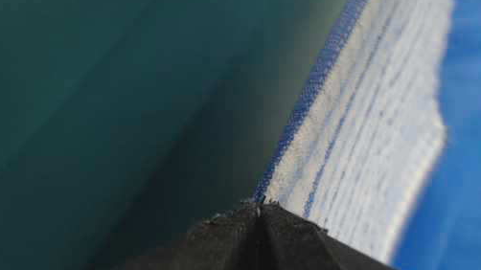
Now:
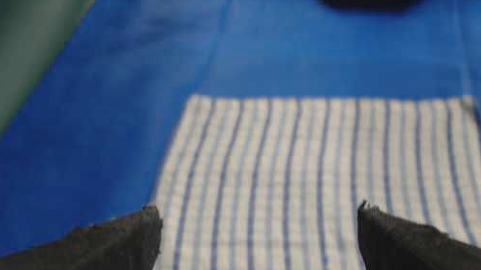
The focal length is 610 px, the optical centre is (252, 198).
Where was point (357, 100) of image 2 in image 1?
out of view
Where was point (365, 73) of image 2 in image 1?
out of view
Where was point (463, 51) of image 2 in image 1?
out of view
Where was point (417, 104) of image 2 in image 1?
out of view
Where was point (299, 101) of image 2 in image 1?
out of view
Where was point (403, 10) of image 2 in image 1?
out of view
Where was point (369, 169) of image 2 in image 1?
out of view
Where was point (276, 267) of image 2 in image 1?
out of view
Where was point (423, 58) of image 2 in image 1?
out of view
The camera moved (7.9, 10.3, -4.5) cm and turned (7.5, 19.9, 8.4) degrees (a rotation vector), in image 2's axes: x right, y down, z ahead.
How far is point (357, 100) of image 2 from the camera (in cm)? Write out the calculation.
In image 1: out of view, so can't triangulate
Depth by eye ≈ 57.8 cm
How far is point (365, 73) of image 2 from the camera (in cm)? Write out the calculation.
In image 1: out of view, so can't triangulate
Depth by eye ≈ 61.2 cm
